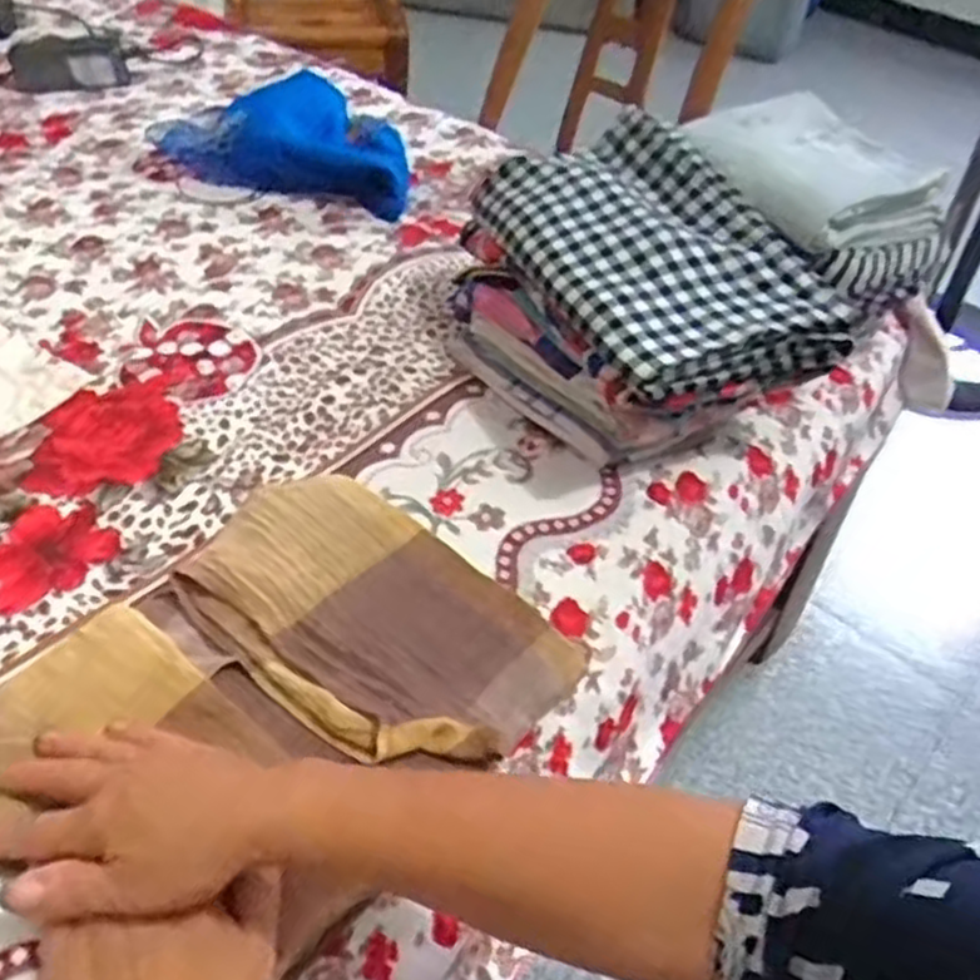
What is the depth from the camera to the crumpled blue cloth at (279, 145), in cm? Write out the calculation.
Edges: (146, 133), (409, 189)
True size parallel to the image plane ≈ 29.5 cm
Size in pixels = sqrt((409 - 146)^2 + (189 - 133)^2) = 269 px
Focal length ≈ 910 px
Depth = focal length * true size / size in pixels = 910 * 29.5 / 269 = 99.8 cm
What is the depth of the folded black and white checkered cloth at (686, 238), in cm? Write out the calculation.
Edges: (532, 155), (764, 387)
True size parallel to the image plane ≈ 23.8 cm
Size in pixels = sqrt((764 - 532)^2 + (387 - 155)^2) = 328 px
Depth = focal length * true size / size in pixels = 910 * 23.8 / 328 = 66.0 cm
